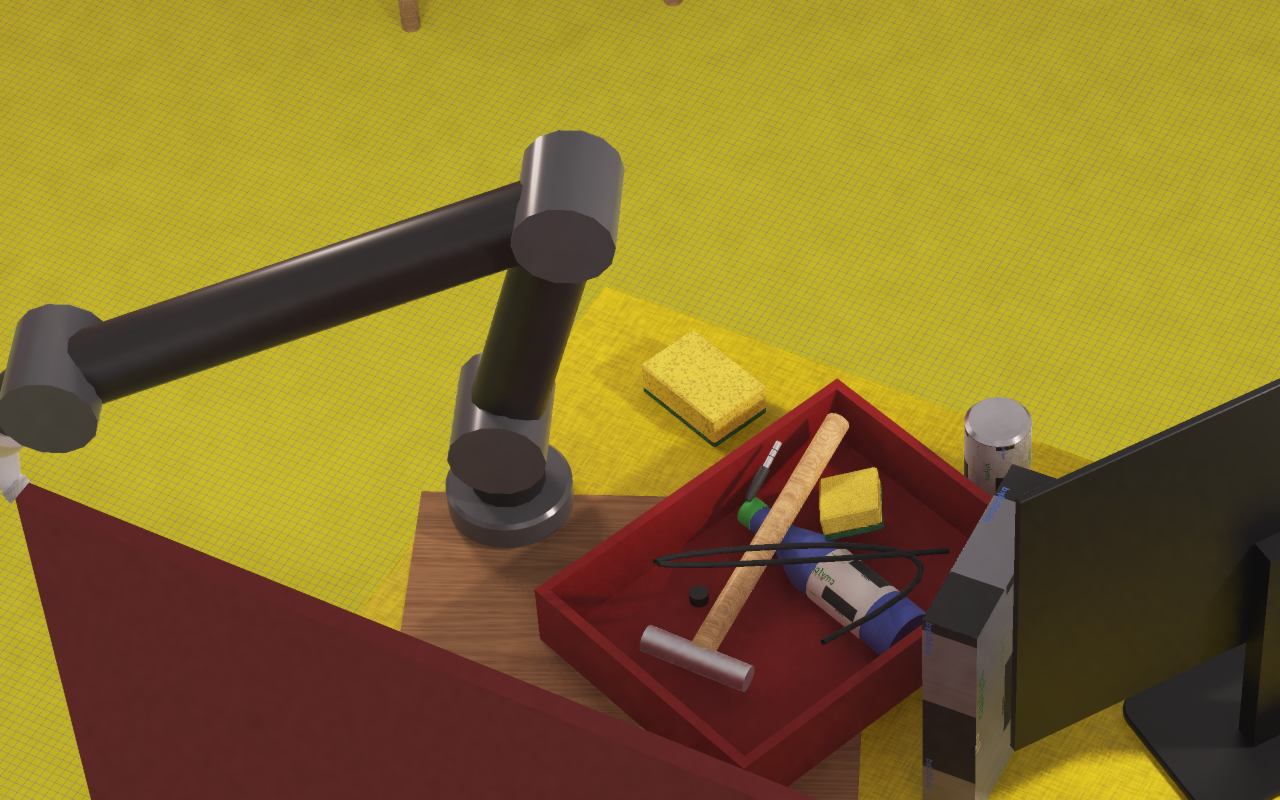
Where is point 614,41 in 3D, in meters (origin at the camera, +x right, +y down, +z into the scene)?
(-0.036, -0.513, 5.822)

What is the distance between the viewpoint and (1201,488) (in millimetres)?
3551

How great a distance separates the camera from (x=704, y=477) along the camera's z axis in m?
4.010

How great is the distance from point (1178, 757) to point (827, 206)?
73.26 inches

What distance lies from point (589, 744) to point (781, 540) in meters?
0.833

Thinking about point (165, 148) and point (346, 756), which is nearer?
point (346, 756)

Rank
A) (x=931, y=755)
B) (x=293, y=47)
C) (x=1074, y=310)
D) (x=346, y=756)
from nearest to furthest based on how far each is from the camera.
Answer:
(x=346, y=756) → (x=931, y=755) → (x=1074, y=310) → (x=293, y=47)

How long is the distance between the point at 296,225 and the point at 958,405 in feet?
3.175

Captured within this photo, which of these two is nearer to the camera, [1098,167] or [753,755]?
[753,755]

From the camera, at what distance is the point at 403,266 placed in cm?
378.3

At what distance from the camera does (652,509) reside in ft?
13.076

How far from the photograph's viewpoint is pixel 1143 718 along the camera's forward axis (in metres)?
3.861

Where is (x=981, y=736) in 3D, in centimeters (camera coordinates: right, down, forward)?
(31.3, 30.8, 372.5)

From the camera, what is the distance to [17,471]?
4.091 meters

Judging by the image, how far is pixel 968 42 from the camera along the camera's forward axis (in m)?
5.780

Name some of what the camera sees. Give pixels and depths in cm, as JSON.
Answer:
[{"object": "sponge", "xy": [851, 504], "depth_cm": 396.4}]

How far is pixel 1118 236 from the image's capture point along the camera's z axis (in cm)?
550.2

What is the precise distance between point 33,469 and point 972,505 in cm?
173.7
